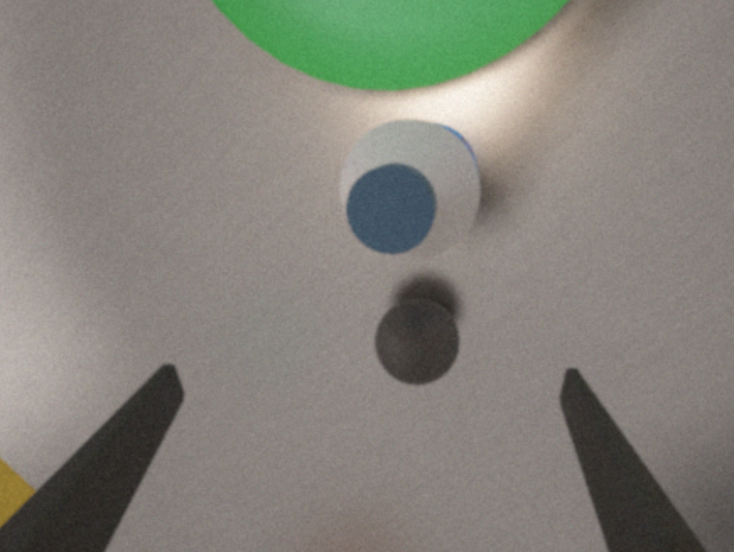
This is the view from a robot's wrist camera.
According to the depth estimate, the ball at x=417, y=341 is 26.7 cm from the camera.
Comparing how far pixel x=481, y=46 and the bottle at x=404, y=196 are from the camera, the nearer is the bottle at x=404, y=196.
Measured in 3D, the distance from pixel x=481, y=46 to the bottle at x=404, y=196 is 15.0 cm.
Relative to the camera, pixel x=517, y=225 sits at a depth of 28.2 cm.
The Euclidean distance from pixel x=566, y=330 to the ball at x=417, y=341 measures 11.3 cm.
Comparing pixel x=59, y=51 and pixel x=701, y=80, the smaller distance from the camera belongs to pixel x=701, y=80.
